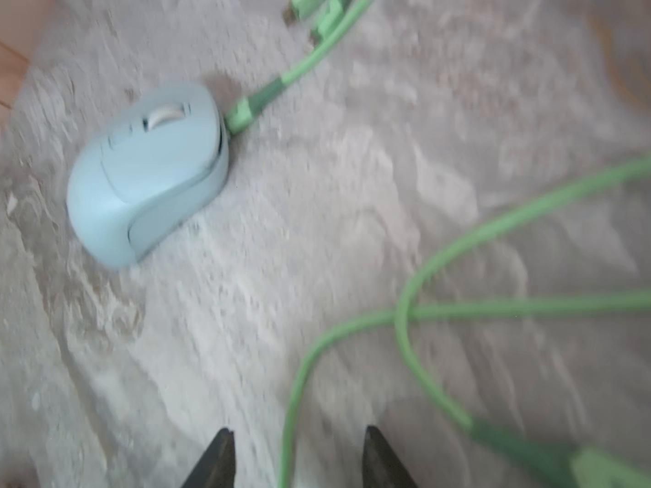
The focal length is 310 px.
Measured along its longest side, the light blue wireless mouse located at 149,172 is about 92 millimeters.
The scene depth at the light blue wireless mouse located at 149,172 is 131 millimeters.
